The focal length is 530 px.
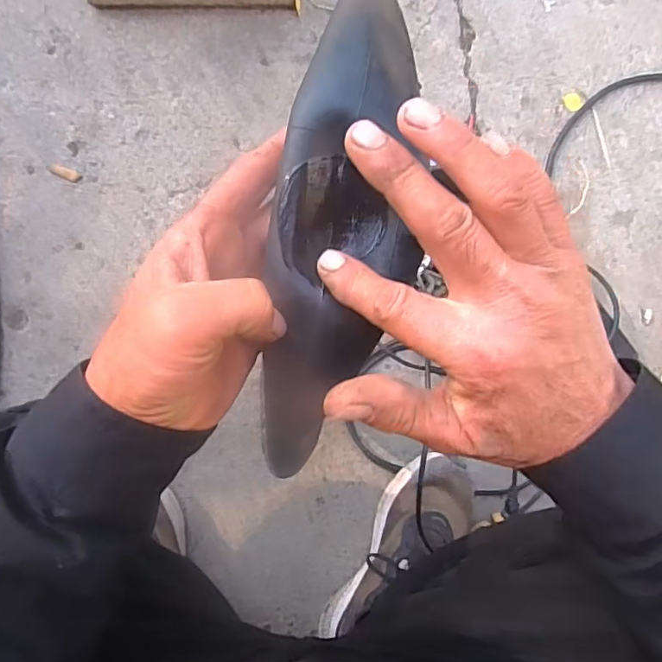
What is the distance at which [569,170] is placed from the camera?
685 mm

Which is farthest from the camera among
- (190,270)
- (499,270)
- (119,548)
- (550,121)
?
(550,121)

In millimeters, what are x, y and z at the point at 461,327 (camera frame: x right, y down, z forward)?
(49, -2, 200)

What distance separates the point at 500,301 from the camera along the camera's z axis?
198 millimetres

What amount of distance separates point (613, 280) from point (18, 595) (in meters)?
0.722

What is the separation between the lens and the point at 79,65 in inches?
23.84

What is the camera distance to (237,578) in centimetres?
66.0

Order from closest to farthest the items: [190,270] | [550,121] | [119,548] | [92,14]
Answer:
[190,270] < [119,548] < [92,14] < [550,121]

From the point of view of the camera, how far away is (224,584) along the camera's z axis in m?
0.657

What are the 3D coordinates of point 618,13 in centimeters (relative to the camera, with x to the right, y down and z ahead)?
(37.4, -41.6, 67.5)

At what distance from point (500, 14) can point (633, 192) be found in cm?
28.8

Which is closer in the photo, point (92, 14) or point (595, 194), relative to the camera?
point (92, 14)

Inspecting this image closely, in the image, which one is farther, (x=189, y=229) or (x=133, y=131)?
(x=133, y=131)

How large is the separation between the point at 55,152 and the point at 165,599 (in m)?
0.497

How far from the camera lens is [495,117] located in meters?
0.670

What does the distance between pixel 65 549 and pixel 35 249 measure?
0.486 metres

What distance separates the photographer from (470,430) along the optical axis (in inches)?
8.44

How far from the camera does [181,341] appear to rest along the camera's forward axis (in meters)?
0.199

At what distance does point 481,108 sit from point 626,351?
35.3 centimetres

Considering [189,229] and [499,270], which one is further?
[189,229]

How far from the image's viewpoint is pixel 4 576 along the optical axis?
22.4 centimetres

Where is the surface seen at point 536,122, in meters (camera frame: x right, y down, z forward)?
(0.265, -0.272, 0.675)

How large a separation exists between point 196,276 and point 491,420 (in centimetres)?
13.4
